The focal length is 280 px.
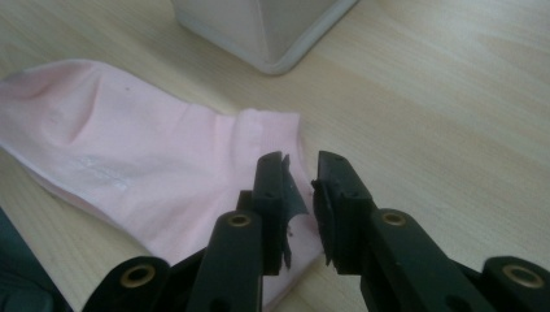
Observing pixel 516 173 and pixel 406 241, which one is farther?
pixel 516 173

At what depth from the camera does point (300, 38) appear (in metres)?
0.171

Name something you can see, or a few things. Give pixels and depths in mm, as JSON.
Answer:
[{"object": "sock", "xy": [130, 156], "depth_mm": 149}]

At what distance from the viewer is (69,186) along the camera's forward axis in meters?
0.146

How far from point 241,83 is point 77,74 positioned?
102 millimetres

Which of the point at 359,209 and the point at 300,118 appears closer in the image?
the point at 359,209

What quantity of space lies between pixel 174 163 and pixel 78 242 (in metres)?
0.063

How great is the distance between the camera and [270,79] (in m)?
0.174

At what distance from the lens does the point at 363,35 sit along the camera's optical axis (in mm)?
181

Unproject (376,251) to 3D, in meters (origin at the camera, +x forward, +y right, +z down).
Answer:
(0.065, 0.024, 0.022)

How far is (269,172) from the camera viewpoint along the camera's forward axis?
0.289 ft

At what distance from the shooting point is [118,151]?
151 mm

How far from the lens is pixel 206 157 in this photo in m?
0.145

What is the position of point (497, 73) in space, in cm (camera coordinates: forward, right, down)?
(15.9, 12.7, -4.7)

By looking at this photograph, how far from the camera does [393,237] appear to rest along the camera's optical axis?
0.063m

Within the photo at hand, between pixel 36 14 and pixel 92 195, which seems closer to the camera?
pixel 92 195

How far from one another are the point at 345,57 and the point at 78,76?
0.545 ft

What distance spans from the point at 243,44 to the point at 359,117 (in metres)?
0.083
